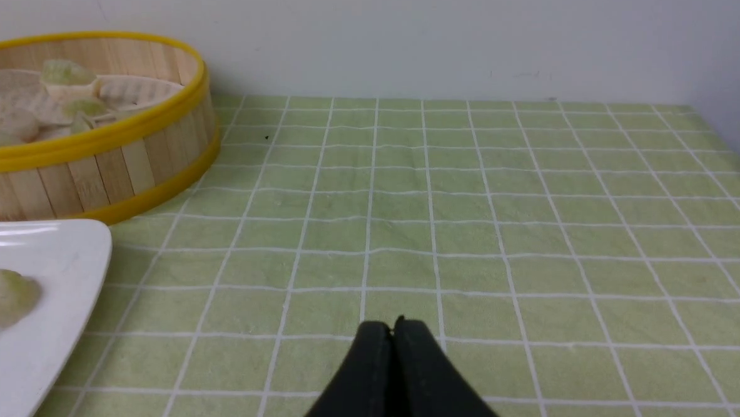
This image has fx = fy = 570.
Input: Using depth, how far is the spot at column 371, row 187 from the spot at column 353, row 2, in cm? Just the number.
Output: 21
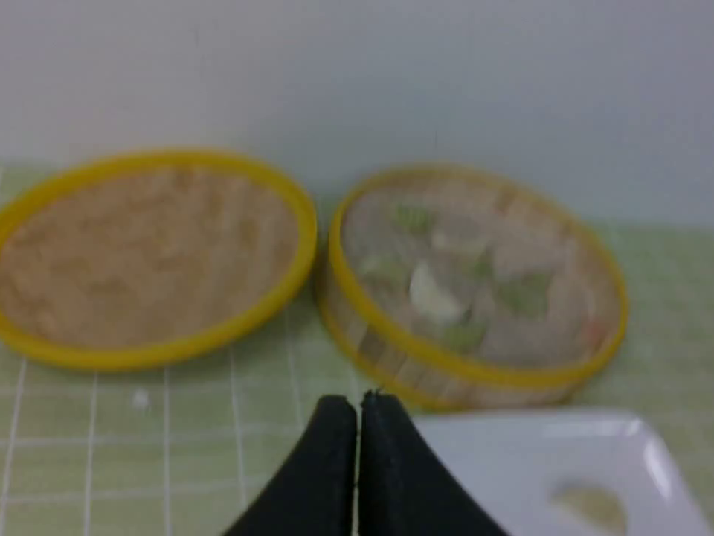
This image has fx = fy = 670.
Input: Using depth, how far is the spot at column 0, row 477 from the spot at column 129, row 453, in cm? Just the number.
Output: 7
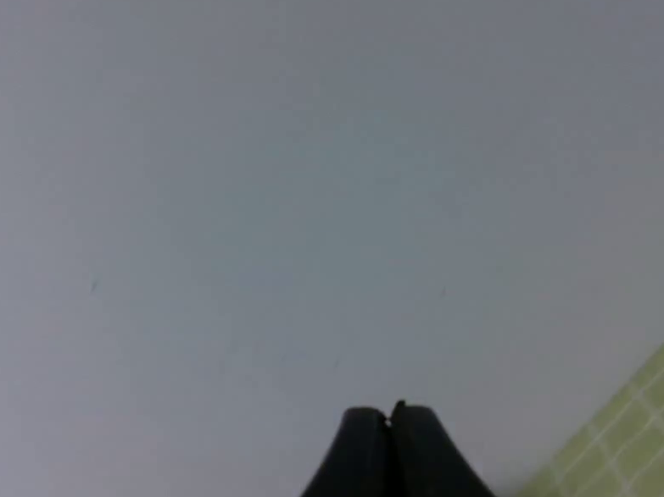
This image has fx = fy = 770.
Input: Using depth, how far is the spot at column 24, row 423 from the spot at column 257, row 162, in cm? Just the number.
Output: 28
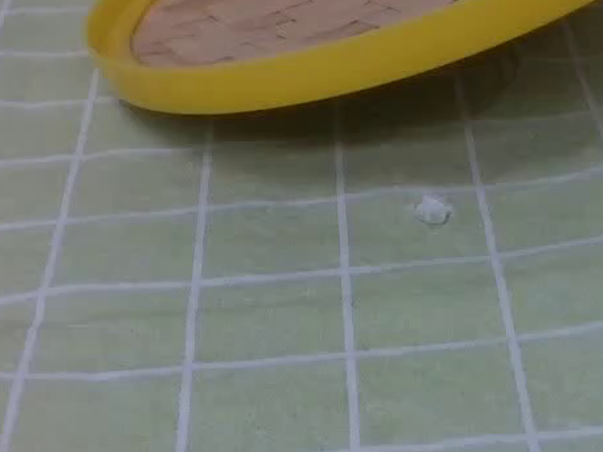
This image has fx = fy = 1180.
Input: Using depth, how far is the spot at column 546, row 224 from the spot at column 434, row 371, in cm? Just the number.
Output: 8
